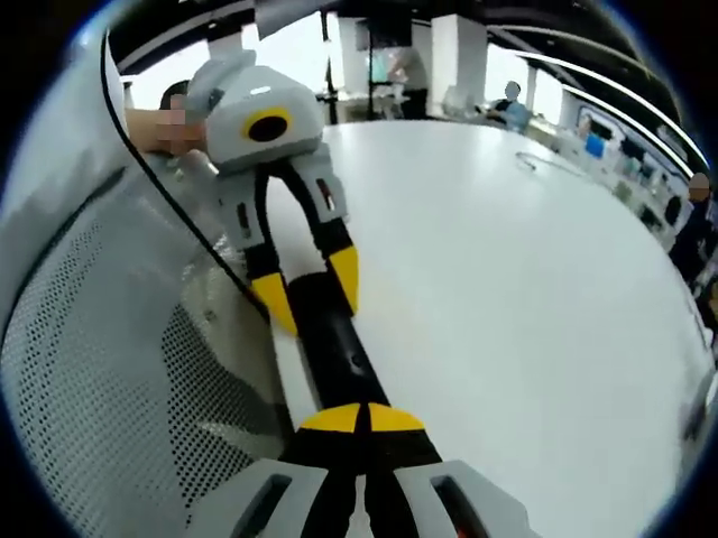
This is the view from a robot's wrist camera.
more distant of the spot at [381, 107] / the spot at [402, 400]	spot at [381, 107]
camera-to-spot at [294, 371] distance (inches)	6.0
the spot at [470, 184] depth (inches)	13.1
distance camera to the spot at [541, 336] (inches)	6.2
